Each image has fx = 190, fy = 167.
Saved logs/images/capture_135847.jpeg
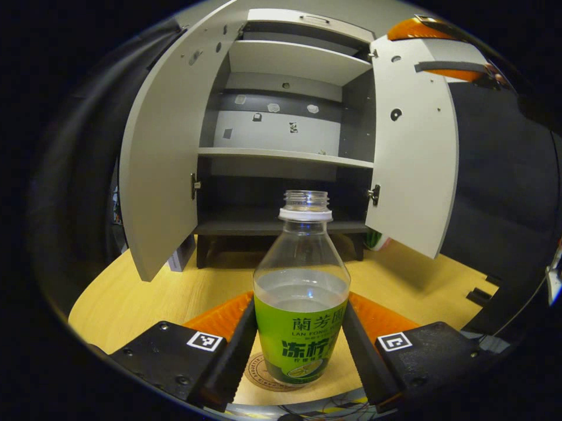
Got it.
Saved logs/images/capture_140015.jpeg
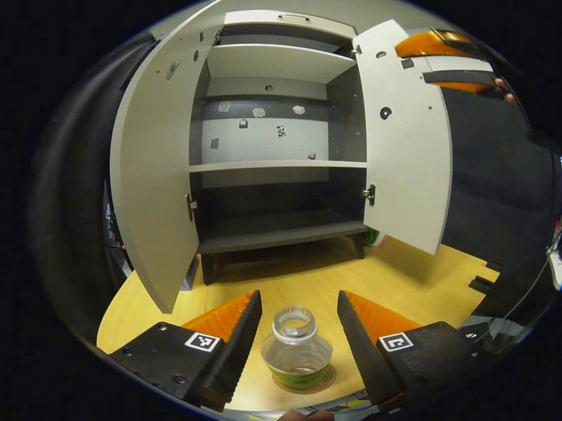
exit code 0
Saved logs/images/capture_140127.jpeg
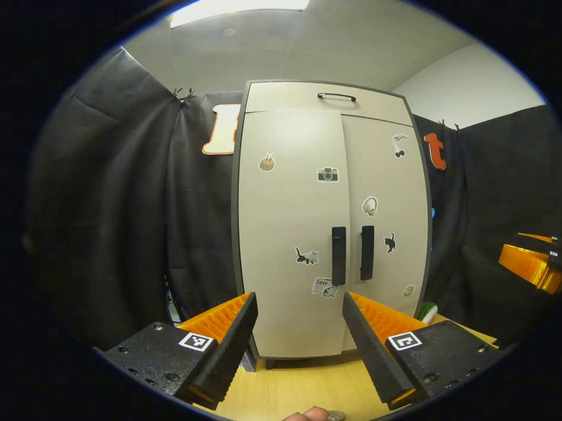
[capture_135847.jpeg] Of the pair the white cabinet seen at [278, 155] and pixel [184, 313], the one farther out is the white cabinet seen at [278, 155].
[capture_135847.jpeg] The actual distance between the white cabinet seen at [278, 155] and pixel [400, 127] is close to 0.303 m.
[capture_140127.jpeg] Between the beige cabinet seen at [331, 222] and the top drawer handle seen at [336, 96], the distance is 0.406 m.
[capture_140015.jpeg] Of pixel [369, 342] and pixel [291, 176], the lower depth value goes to pixel [369, 342].
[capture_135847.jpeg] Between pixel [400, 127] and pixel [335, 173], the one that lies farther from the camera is pixel [335, 173].
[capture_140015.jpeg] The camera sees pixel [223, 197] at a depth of 0.637 m.
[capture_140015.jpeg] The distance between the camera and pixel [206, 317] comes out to 0.096 m.
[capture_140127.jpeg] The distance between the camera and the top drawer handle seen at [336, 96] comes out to 0.423 m.
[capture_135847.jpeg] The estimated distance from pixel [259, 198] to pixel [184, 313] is 0.499 m.
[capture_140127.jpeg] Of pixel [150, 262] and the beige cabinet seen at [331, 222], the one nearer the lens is the beige cabinet seen at [331, 222].
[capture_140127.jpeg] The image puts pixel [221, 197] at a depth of 0.754 m.
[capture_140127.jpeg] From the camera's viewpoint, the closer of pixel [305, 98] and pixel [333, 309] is pixel [333, 309].
